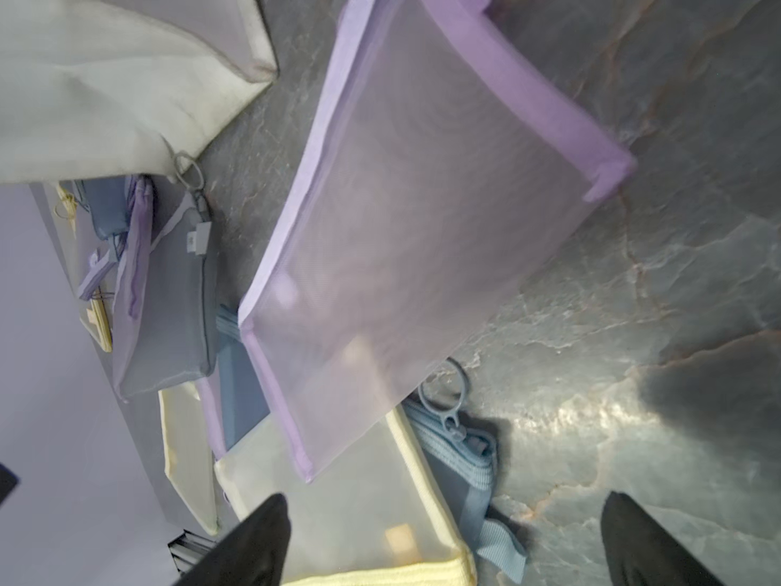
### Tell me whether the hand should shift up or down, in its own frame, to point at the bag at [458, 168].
Up.

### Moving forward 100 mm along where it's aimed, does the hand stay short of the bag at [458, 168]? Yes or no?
No.

